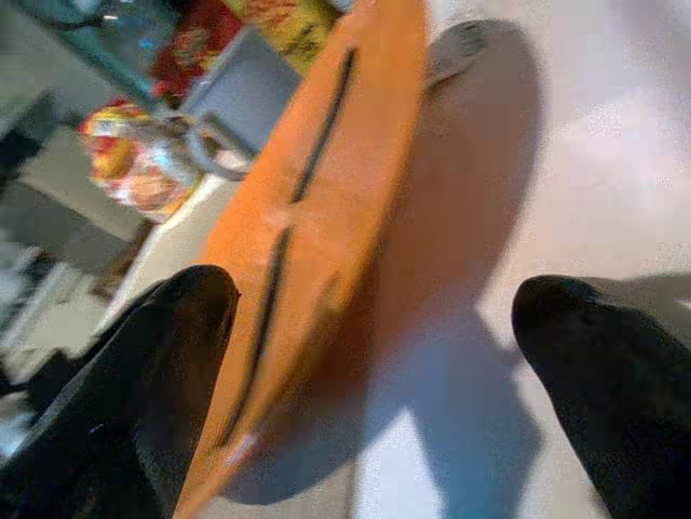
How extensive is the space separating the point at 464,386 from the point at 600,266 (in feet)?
0.14

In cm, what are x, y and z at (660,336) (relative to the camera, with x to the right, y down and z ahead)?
(4.8, 1.2, 6.6)

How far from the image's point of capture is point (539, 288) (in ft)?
0.29

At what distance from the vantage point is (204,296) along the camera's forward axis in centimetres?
8.8

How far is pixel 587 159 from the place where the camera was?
0.12 meters

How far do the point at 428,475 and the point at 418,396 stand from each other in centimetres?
2.0

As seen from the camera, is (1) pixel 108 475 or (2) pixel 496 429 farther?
(2) pixel 496 429

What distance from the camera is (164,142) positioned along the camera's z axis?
22.12 inches

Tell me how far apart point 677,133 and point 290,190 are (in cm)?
16.9

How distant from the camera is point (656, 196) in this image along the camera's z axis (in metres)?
0.10

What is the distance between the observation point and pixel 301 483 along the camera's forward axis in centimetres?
13.1

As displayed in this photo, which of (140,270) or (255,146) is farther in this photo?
(140,270)

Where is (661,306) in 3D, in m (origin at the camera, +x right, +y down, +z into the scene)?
(0.064, 0.011, 0.088)

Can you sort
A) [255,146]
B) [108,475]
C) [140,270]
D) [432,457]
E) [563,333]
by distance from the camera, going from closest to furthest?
[108,475] < [563,333] < [432,457] < [255,146] < [140,270]

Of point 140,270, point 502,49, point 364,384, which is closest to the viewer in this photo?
point 364,384

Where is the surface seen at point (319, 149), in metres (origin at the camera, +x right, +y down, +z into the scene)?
(-0.013, -0.052, 0.216)

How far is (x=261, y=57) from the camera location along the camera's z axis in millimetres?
297

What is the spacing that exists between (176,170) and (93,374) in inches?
21.09

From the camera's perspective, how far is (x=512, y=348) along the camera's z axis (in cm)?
10.6

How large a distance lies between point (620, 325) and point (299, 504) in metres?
0.10

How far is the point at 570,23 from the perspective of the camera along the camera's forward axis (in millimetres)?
152

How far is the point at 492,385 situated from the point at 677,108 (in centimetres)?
8.0

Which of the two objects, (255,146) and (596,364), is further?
(255,146)
